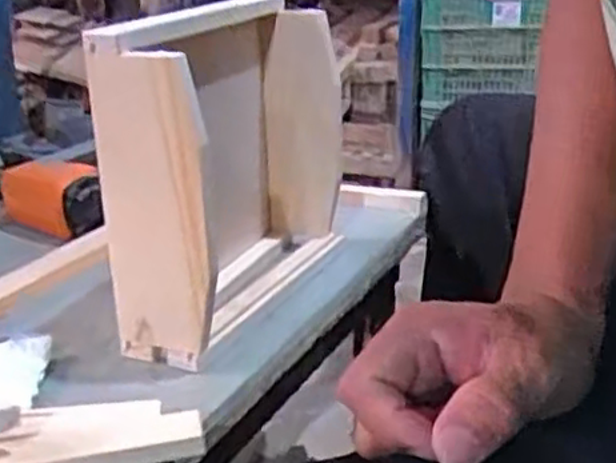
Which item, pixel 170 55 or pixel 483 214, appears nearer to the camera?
pixel 170 55

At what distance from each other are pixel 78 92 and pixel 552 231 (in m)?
2.270

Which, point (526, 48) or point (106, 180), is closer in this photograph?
point (106, 180)

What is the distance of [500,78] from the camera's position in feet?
6.600

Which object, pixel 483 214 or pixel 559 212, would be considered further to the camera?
pixel 483 214

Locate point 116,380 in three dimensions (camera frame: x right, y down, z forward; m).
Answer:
(-0.121, 0.094, 0.522)

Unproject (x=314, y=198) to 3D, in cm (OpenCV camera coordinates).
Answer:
(0.5, -2.8, 70.2)

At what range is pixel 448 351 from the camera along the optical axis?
0.353 meters

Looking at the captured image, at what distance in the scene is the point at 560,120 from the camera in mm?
454

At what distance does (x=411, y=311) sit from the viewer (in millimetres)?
360

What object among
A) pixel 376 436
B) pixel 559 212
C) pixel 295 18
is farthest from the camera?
pixel 295 18

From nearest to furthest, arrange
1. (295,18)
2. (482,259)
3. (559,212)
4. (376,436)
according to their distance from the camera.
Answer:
(376,436), (559,212), (295,18), (482,259)

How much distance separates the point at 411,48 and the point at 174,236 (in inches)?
69.36

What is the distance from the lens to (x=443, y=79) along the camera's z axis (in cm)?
206.1

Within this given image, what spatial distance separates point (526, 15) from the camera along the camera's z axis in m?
1.962

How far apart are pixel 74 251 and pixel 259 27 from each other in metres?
0.231

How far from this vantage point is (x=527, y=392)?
33.1cm

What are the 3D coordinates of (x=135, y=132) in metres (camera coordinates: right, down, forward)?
(-0.099, -0.056, 0.476)

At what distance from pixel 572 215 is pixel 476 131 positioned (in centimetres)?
37.2

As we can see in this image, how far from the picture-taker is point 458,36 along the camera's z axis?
203.7cm

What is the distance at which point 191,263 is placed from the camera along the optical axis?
497 millimetres

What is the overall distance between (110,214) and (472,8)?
1680mm

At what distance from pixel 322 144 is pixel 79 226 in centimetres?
23.0
